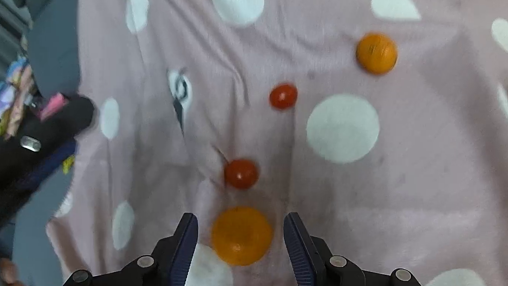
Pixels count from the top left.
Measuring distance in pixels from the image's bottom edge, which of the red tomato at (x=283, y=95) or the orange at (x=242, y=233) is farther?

the red tomato

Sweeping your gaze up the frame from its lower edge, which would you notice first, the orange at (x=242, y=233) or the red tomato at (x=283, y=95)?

the orange

